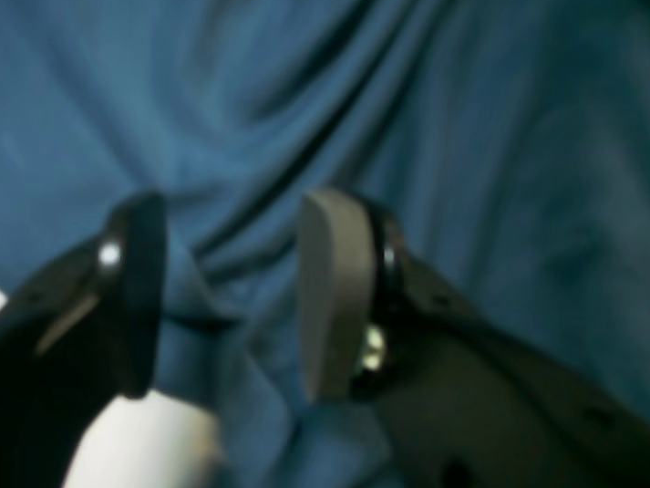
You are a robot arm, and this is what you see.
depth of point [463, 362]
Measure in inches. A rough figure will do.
3 inches.

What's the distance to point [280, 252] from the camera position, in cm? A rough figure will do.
14 centimeters.

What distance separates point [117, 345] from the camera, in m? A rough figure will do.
0.09 meters.

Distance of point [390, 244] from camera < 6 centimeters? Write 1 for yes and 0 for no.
0

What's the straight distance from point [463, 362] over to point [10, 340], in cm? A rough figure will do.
7 centimeters.

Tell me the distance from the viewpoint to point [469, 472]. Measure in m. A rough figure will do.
0.08 meters.

